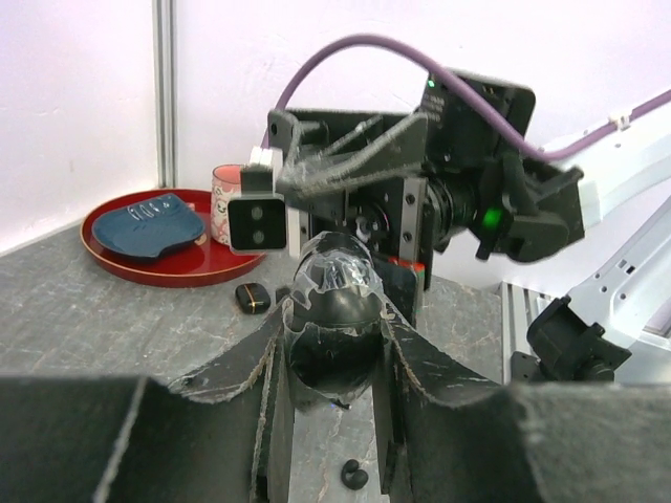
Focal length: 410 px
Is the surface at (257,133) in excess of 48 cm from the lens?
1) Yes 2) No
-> 1
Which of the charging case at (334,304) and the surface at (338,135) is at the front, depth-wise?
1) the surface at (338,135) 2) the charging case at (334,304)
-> 2
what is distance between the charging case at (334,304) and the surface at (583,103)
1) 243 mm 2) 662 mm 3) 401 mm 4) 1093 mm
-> 2
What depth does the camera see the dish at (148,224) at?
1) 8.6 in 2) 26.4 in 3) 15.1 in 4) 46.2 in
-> 2
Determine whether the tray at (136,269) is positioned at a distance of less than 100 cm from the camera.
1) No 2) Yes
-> 2
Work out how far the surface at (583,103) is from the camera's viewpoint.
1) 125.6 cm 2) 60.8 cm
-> 2
